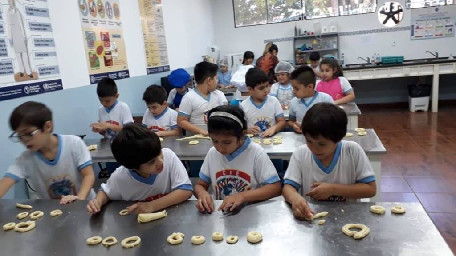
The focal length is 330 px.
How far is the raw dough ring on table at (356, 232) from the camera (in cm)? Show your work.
Endpoints: (341, 230), (370, 231)
True size ≈ 9.3 cm
Size in the image = √((370 − 341)² + (231 − 230)²) = 29 px
Depth = focal length × true size / size in the image = 330 × 9.3 / 29 = 105.8 cm
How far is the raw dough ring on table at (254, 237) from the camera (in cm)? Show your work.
Endpoints: (246, 237), (262, 237)
True size ≈ 5.4 cm
Size in the image = 262 − 246 = 16 px
Depth = focal length × true size / size in the image = 330 × 5.4 / 16 = 111.4 cm
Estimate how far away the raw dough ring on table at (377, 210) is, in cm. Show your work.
Endpoints: (370, 208), (385, 211)
True size ≈ 5.8 cm
Size in the image = √((385 − 370)² + (211 − 208)²) = 15 px
Depth = focal length × true size / size in the image = 330 × 5.8 / 15 = 127.6 cm
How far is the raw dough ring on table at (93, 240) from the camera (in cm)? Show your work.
Endpoints: (86, 241), (102, 239)
True size ≈ 6.0 cm
Size in the image = √((102 − 86)² + (241 − 239)²) = 16 px
Depth = focal length × true size / size in the image = 330 × 6.0 / 16 = 123.8 cm
